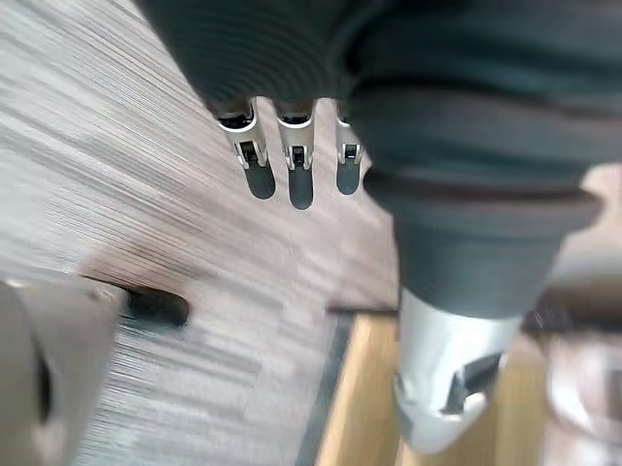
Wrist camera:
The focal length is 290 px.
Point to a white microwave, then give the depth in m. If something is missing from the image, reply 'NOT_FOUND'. NOT_FOUND
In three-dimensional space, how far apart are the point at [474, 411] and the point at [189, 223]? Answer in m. About 0.546 meters apart.
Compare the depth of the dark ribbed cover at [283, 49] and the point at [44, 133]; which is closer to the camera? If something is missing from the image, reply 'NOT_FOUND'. Should be the dark ribbed cover at [283, 49].
